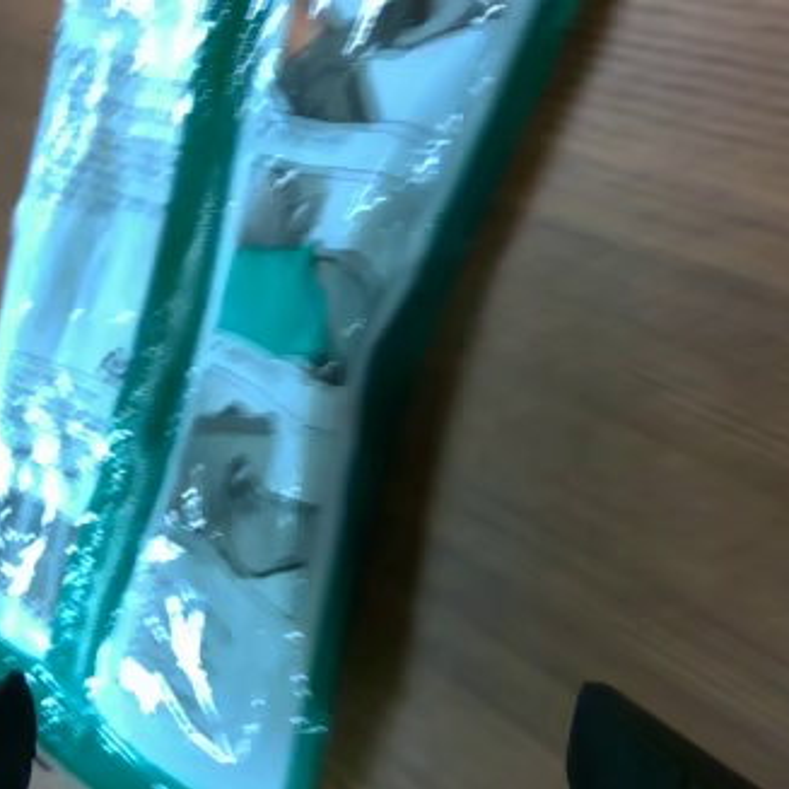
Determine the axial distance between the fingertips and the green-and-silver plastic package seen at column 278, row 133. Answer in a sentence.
The forward offset of the green-and-silver plastic package seen at column 278, row 133 from the gripper's fingertips along the approach axis is 100 mm.
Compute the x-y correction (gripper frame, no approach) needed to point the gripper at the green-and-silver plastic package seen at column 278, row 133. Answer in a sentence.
In the tool frame, pointing the fingers straight at the green-and-silver plastic package seen at column 278, row 133 calls for a shift of 5 mm to the left and 60 mm up.
